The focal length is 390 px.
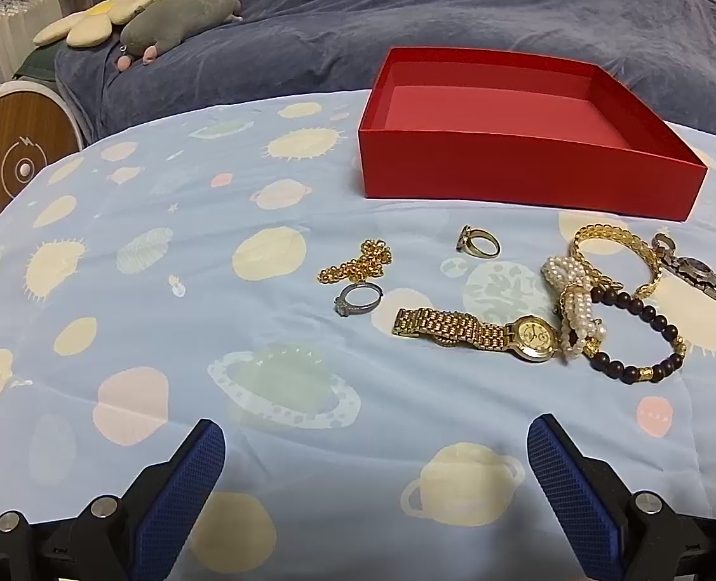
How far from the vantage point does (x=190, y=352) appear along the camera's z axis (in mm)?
182

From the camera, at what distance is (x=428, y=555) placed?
0.359 feet

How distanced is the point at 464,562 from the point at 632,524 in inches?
2.72

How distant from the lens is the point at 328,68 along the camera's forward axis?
0.800 m

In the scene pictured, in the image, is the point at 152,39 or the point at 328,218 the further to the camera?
the point at 152,39

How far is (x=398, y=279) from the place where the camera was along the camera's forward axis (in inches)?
7.94

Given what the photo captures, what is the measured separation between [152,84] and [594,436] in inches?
45.75

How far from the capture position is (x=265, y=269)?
0.218 meters

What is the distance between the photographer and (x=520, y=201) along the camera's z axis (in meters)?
0.237

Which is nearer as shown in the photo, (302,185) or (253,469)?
(253,469)

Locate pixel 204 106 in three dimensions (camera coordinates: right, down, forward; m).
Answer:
(-0.397, -0.475, 0.881)

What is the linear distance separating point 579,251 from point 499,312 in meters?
0.067

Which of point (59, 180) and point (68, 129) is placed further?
point (68, 129)

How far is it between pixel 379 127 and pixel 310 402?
231 millimetres

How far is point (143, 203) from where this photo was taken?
0.974 ft

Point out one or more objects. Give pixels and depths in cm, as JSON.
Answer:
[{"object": "red box", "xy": [522, 169], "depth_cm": 21.9}, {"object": "tabletop", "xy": [58, 296], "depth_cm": 22.9}]

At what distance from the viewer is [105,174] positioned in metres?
0.346

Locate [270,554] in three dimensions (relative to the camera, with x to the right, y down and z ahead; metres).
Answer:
(-0.032, 0.093, 0.115)
